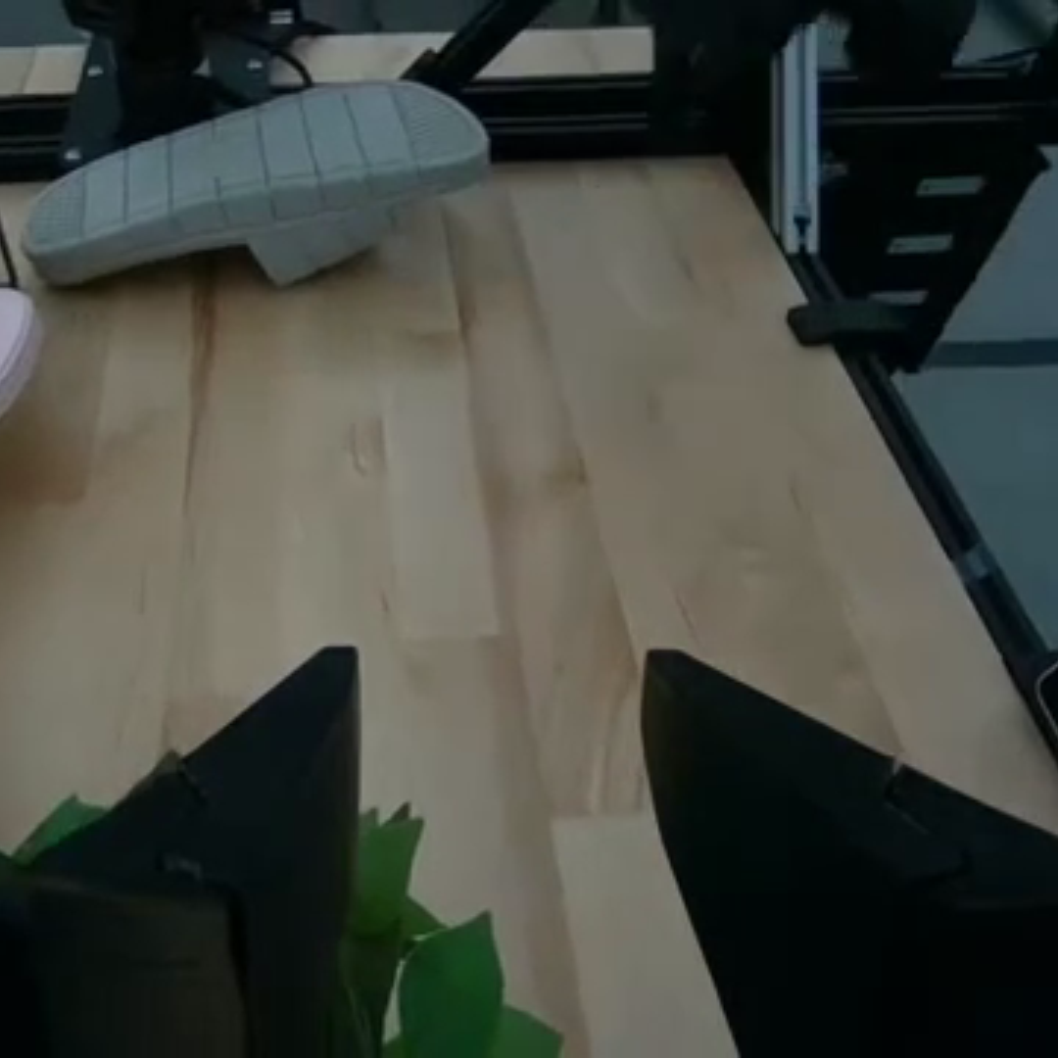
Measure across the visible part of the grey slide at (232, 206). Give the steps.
True span ≈ 24.7 cm
Edge pixels: (40, 271), (481, 124)
Span in the image = √((481 - 40)² + (271 - 124)²) = 465 px
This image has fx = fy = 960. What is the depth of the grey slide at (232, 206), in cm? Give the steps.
Distance from the camera = focal length × true span / span in the image = 960 × 24.7 / 465 = 51.0 cm
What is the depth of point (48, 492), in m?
0.43
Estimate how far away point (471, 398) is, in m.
0.48
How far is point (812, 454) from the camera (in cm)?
45.5
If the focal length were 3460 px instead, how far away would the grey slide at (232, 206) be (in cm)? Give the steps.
Distance from the camera = focal length × true span / span in the image = 3460 × 24.7 / 465 = 183.8 cm
